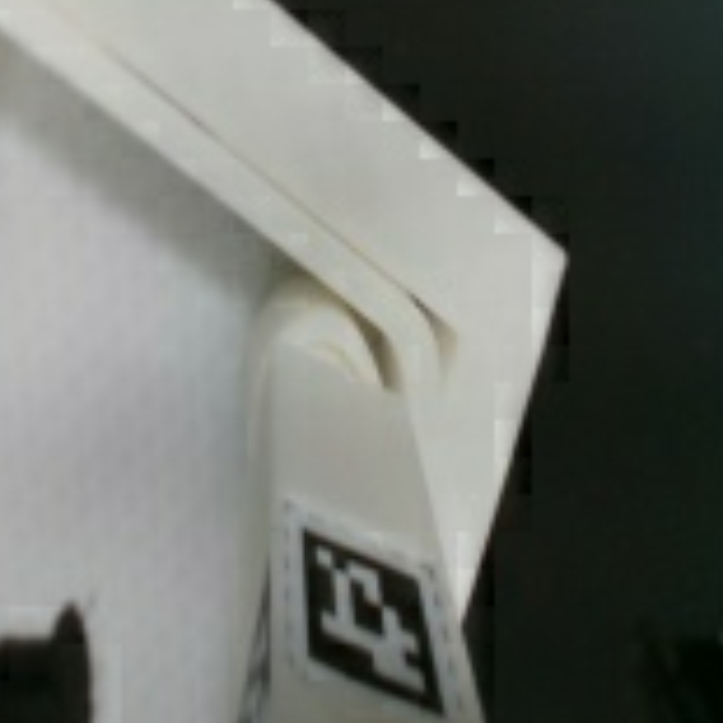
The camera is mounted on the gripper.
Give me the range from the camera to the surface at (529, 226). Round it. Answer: Its depth is about 0.18 m.
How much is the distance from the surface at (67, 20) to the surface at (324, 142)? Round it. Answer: It comes to 0.06 m.
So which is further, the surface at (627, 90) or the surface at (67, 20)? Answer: My answer is the surface at (627, 90).
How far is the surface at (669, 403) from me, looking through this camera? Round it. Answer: Roughly 0.23 m from the viewpoint.
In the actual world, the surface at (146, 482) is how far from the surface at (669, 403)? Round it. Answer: About 0.15 m, straight-line.
